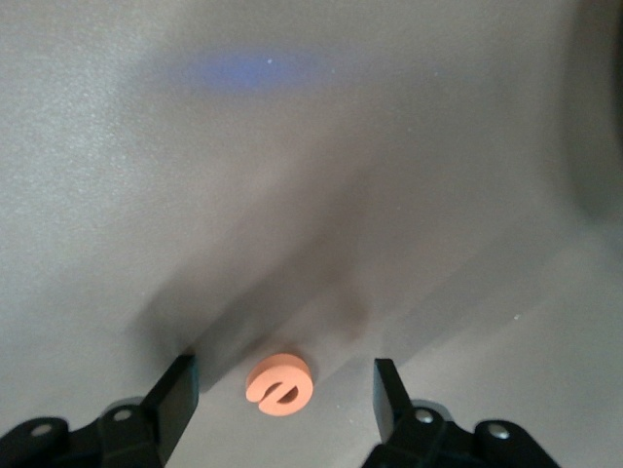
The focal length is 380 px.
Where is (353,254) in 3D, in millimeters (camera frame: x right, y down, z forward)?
(15, 7, 145)

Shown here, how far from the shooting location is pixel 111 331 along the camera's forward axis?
140 millimetres

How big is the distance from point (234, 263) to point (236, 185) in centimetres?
2.9

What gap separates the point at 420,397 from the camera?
0.17 metres

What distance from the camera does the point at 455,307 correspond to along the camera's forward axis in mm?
161

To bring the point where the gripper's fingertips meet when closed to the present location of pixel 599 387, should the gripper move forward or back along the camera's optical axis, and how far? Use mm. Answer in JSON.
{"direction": "forward", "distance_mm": 29}

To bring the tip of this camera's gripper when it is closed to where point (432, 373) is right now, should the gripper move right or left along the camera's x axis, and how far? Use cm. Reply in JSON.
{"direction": "right", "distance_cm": 6.5}

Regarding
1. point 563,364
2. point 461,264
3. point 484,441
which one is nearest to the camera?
point 484,441

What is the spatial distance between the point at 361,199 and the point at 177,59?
0.07 metres

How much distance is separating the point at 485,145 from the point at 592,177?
51 millimetres

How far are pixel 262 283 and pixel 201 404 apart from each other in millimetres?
61

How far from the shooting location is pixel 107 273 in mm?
132

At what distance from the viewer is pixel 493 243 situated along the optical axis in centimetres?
15.3

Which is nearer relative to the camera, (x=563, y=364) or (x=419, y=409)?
(x=419, y=409)

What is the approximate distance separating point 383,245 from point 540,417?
13.7 centimetres

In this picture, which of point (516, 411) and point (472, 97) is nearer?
point (472, 97)

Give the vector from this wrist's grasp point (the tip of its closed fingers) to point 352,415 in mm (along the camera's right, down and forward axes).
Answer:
(29, 23, 9)

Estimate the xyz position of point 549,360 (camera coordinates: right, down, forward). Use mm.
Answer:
(114, 60, 181)

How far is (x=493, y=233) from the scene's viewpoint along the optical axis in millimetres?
152

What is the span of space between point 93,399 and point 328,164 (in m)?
0.13

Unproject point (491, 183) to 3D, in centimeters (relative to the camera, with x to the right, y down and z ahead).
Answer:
(6.8, -2.0, 14.4)

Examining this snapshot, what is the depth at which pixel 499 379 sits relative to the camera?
0.589 feet

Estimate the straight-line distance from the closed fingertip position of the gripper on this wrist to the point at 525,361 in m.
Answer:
0.11

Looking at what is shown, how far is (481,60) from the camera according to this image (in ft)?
0.42

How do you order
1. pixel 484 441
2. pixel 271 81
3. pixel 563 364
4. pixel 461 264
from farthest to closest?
pixel 563 364 → pixel 461 264 → pixel 271 81 → pixel 484 441

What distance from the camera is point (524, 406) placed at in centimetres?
18.8

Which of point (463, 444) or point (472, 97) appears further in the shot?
point (472, 97)
